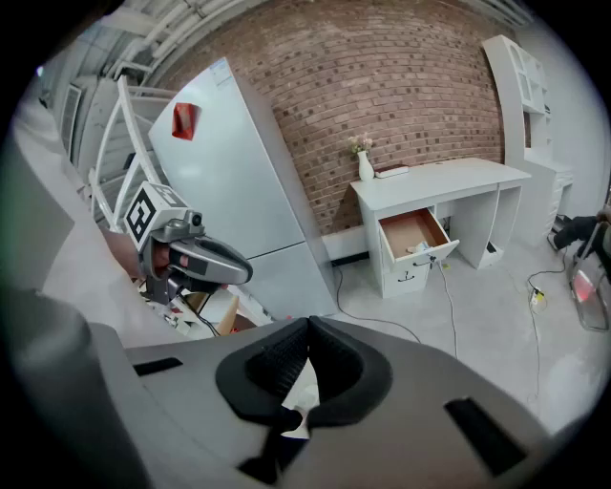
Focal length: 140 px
depth order the spot at pixel column 370, row 162 vs the drawer near column 412, row 233 - farther	the spot at pixel column 370, row 162
the vase near column 365, row 168 observed depth	95.2 cm
the spot at pixel column 333, row 182 range from camera	113.7 cm
